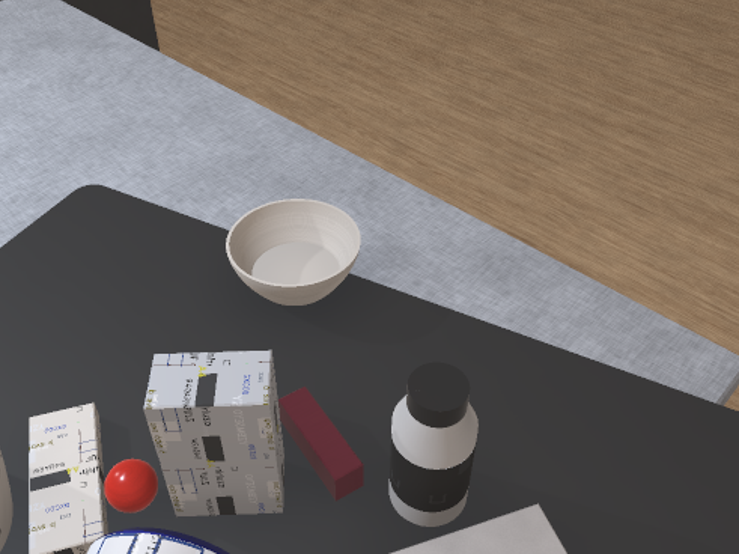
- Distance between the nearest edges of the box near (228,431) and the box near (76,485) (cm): 3.6
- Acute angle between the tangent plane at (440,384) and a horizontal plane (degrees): 0
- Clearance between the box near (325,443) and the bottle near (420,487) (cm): 1.4
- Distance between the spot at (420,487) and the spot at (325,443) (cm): 6.4
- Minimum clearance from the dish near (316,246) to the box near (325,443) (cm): 7.2
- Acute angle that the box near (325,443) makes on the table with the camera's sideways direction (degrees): 57
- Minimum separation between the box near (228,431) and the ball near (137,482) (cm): 0.9
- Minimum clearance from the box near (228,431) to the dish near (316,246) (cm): 10.8
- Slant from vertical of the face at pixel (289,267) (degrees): 90
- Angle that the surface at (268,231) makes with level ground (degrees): 62
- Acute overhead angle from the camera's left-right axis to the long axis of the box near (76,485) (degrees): 72
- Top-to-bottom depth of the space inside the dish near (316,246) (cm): 2.9
